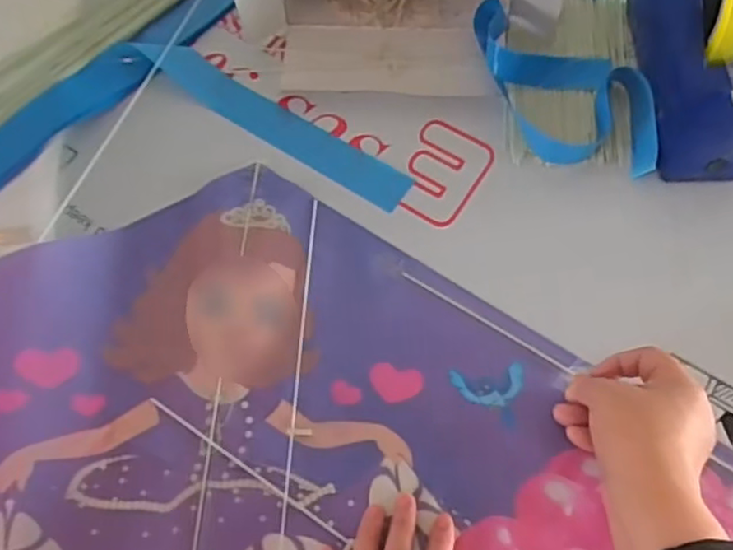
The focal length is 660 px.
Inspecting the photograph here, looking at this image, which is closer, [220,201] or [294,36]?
[220,201]

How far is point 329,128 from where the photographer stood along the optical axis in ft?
1.920

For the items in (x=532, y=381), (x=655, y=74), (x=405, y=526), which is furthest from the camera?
(x=655, y=74)

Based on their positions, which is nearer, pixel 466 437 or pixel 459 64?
pixel 466 437

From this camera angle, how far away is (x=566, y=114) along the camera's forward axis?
0.568 m

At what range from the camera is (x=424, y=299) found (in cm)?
51.0

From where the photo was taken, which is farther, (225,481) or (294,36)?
(294,36)

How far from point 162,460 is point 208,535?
63 millimetres

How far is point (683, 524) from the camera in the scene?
332 millimetres

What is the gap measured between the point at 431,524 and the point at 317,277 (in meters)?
0.203

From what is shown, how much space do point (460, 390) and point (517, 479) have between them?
72 millimetres

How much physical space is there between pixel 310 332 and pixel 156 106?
253 mm

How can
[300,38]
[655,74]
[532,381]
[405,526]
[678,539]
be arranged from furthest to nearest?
[300,38] > [655,74] > [532,381] > [405,526] > [678,539]

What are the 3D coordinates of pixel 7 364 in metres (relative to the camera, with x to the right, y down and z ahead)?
(-0.264, 0.066, 0.482)

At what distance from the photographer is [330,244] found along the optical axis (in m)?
0.534

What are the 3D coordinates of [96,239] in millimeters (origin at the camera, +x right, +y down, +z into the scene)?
(-217, -29, 528)

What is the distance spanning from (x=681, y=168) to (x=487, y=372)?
22.9cm

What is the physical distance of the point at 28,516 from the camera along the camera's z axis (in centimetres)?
44.4

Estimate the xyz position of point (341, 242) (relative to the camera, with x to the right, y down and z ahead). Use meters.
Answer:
(-0.020, -0.027, 0.536)

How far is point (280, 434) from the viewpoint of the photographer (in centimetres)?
47.2

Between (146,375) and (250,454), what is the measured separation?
0.106 meters

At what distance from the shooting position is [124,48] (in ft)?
1.993

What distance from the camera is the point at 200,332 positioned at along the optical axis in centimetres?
51.1
